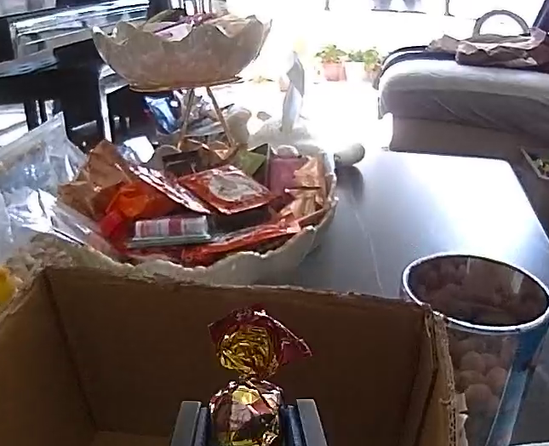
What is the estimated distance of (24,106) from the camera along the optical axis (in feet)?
6.44

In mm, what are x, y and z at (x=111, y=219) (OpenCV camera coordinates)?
(-157, -5, 492)

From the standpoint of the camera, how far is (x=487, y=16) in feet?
10.38

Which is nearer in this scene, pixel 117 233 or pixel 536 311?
pixel 536 311

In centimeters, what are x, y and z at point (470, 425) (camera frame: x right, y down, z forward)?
(12.0, 11.9, 28.5)

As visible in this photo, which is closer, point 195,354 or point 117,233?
point 195,354

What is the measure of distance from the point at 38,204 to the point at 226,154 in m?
0.22

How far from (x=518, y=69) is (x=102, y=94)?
158.3 cm

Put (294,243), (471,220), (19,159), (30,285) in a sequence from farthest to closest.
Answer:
(471,220)
(19,159)
(294,243)
(30,285)

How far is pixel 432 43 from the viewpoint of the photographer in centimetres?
201.8

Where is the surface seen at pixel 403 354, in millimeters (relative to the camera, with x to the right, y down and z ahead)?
(70, 69, 268)

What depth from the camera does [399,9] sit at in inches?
147.06

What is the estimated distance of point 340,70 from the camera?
12.129 ft

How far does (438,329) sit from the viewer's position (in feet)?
0.79

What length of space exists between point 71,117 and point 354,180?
1.55 meters

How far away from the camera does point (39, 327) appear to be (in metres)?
0.29

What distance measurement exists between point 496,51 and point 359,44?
217.6 cm

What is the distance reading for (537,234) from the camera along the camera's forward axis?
0.67 metres

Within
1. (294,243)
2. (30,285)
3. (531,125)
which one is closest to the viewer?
(30,285)

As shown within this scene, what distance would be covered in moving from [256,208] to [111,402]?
0.23 metres

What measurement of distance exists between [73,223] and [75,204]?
1.85 inches

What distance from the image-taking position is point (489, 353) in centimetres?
26.4

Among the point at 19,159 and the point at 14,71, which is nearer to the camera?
the point at 19,159
